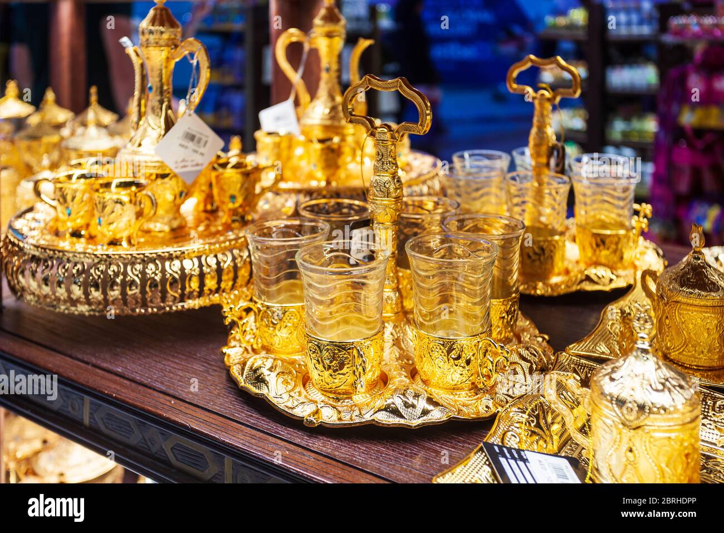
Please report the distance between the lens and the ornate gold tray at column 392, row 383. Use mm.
882 millimetres
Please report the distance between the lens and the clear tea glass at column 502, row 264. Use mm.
922 millimetres
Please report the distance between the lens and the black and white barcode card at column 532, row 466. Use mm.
778 millimetres
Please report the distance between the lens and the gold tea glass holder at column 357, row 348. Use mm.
847 millimetres
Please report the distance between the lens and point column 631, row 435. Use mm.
736 millimetres
